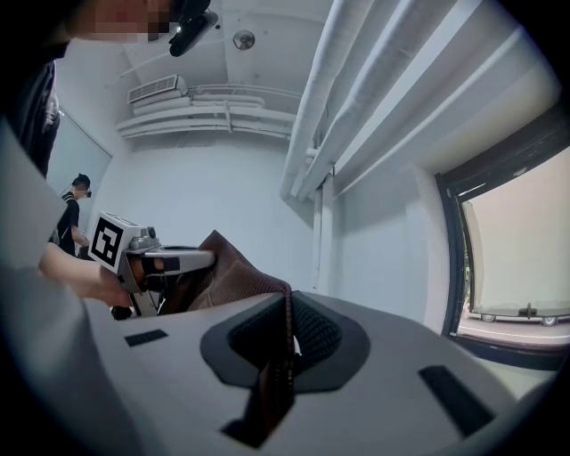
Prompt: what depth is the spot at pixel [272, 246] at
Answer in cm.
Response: 142.4

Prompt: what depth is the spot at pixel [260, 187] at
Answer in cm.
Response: 155.1

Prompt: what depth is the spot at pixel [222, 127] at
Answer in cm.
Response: 134.3

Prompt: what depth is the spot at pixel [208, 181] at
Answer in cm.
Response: 145.8

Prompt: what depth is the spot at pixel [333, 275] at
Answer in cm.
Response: 121.3

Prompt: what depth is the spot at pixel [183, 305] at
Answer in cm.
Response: 15.6

